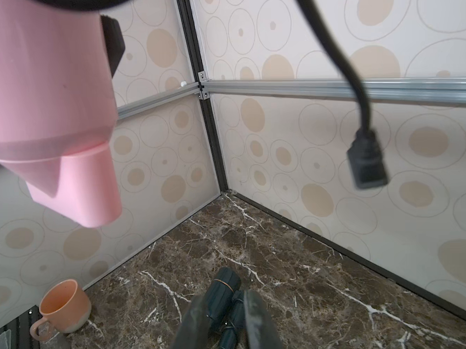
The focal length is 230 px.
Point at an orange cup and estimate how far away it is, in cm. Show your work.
Position in the image: (66, 304)
Edges: (44, 295), (71, 332)
Apparent span = √((71 − 44)² + (332 − 295)²) = 46 px
Actual span ≈ 11.1 cm
Distance = focal length × actual span / apparent span = 230 × 11.1 / 46 = 55.5 cm
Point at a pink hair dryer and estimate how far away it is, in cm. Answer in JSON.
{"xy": [24, 78], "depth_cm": 8.7}
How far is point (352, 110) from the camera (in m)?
0.512
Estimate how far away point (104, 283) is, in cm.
71.7
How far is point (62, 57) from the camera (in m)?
0.092
